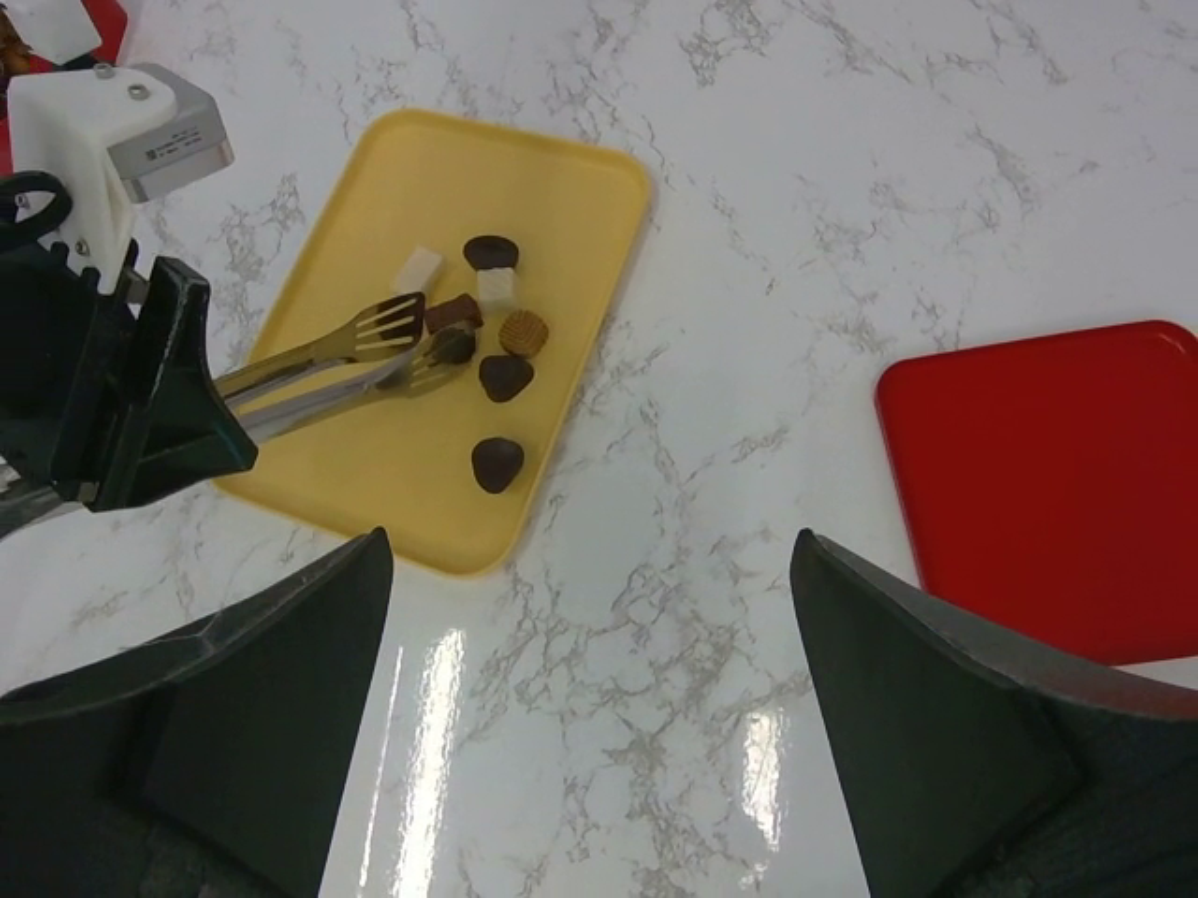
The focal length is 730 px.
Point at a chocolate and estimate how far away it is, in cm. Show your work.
Position in the image: (496, 459)
Edges: (497, 438), (497, 492)
Size in pixels = 492 - 438 = 54 px
Actual size ~ 3.2 cm
Distance = focal length * actual size / size in pixels = 730 * 3.2 / 54 = 43.3 cm
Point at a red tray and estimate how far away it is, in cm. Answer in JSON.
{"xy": [1045, 453], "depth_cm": 41.0}
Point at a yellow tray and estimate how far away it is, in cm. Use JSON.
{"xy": [431, 178], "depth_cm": 52.4}
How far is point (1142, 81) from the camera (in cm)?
48.5
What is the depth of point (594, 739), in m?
0.401
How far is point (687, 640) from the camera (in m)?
0.410
